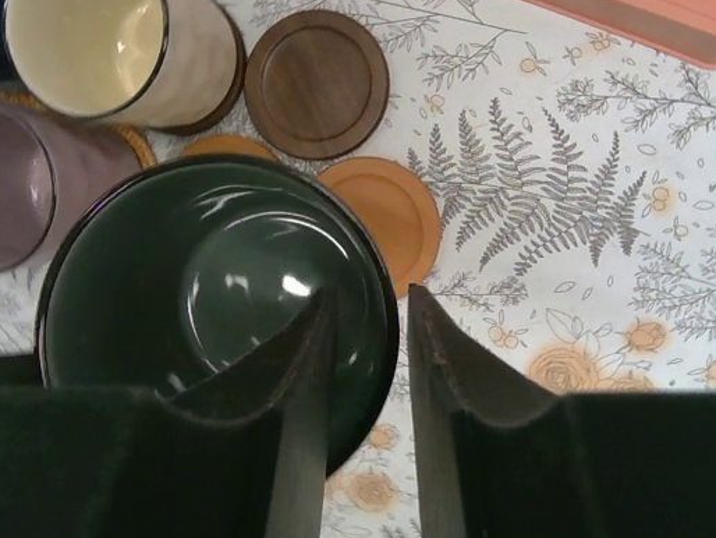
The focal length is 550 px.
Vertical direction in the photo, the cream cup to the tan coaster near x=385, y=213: down.
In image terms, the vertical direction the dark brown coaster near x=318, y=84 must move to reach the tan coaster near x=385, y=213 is down.
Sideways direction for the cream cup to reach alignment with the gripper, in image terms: right.
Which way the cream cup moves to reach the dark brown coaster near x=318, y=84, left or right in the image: right.
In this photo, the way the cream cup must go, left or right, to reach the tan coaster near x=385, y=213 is right.
